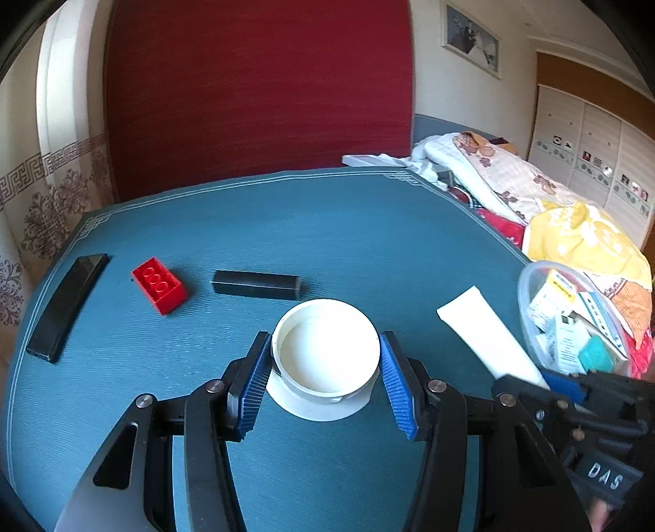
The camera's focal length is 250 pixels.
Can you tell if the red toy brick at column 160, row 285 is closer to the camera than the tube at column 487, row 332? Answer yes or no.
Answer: no
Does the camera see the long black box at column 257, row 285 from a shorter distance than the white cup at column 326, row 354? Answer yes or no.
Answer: no
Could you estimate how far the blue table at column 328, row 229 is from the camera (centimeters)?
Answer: Looks like 32.0 centimeters.
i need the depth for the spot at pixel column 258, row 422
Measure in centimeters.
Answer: Looks like 14.0 centimeters.
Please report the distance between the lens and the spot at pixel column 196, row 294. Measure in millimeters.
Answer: Estimated at 221 millimeters.
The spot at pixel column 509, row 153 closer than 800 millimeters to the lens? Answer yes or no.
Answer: no
